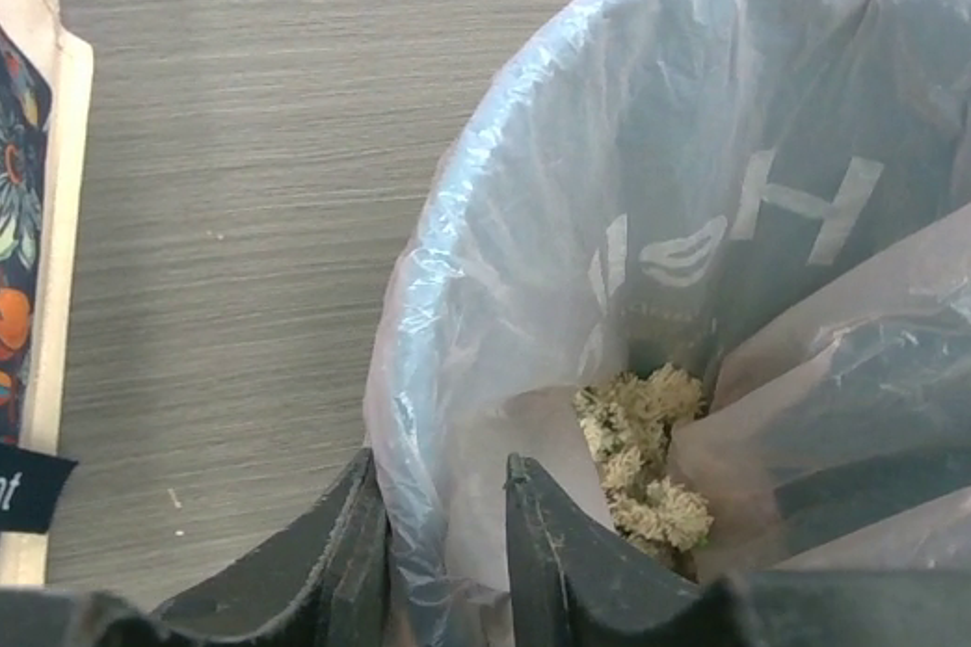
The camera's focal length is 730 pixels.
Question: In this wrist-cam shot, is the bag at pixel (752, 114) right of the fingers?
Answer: yep

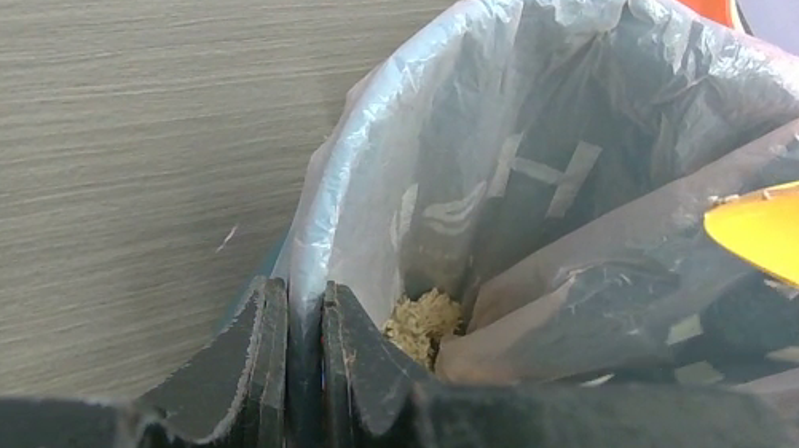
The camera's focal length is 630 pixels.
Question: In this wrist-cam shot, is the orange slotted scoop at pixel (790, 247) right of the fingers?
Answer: yep

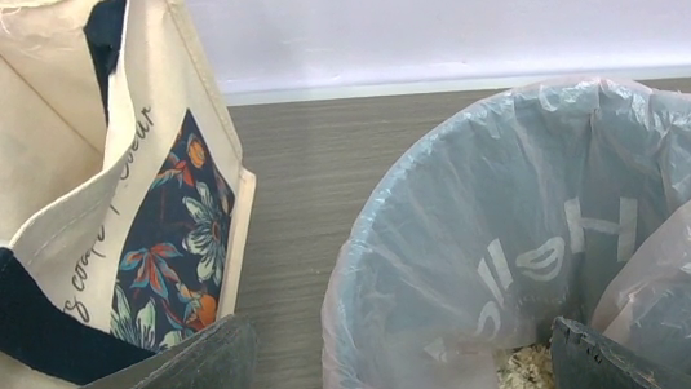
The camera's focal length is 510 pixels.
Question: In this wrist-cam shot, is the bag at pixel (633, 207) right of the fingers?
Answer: yep

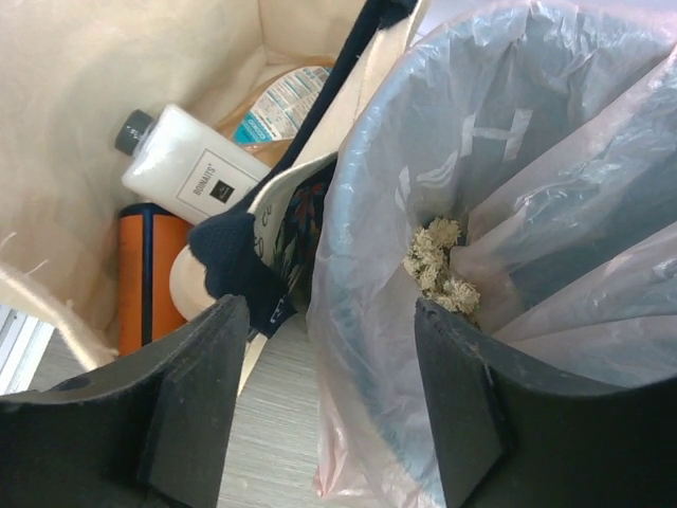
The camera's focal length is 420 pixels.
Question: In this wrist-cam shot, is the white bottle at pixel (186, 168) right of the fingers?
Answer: nope

